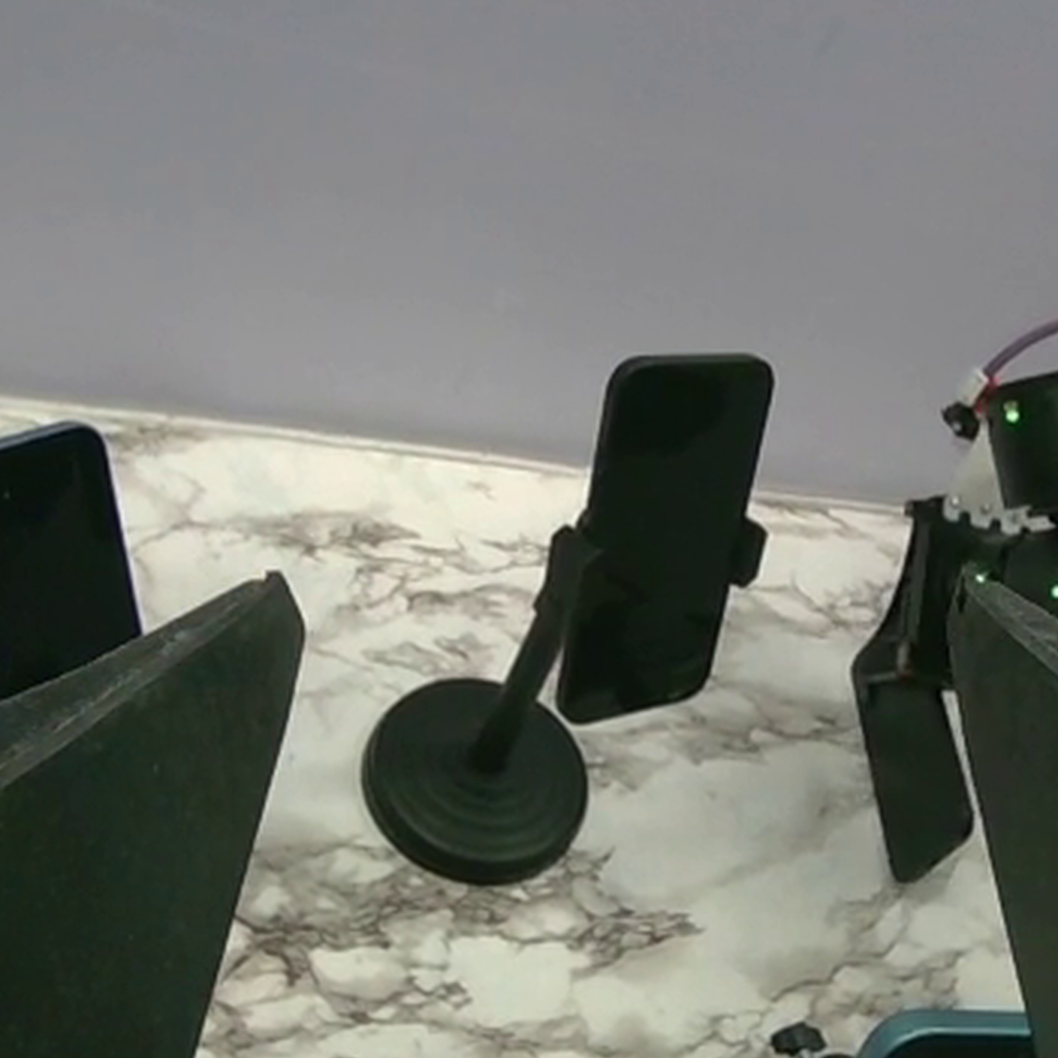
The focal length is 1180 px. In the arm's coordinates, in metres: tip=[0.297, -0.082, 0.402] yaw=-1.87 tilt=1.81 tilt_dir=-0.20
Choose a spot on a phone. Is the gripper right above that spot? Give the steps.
Phone: at (16, 538)
Where the gripper would land: below the image
Gap right in the image ≈ -0.152 m
Gap up in the image ≈ 0.218 m
Image right, in the arm's axes = (cos(yaw), sin(yaw)) = (cos(-1.87), sin(-1.87)) = (-0.295, -0.956)
Image up, in the arm's axes = (-sin(yaw), cos(yaw)) = (0.956, -0.295)
Move = gap right × image right + gap up × image up = -0.152 × (-0.295, -0.956) + 0.218 × (0.956, -0.295) = (0.253, 0.081) m
Goal = tip + move = (0.297, -0.082) + (0.253, 0.081) = (0.550, -0.001) m
Length of the move = √(0.253² + 0.081²) = 0.266 m
Lined up (within 0.02 m)? 0.266 ≥ 0.02, so no
